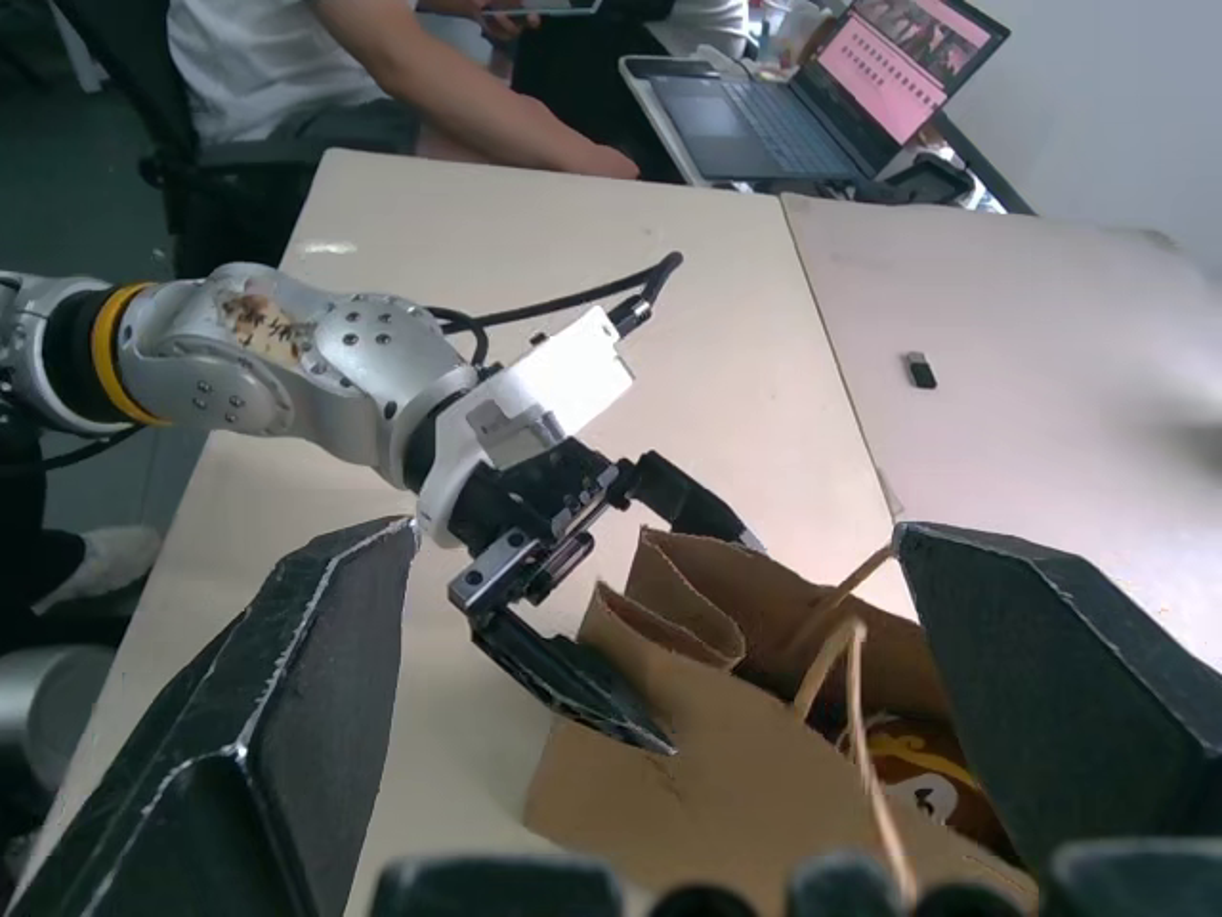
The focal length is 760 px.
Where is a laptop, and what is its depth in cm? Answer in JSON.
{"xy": [841, 96], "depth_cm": 103.1}
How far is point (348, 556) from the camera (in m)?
0.082
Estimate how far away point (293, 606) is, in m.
0.071
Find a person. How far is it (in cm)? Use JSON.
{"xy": [384, 75], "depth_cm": 81.0}
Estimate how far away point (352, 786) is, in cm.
7.6
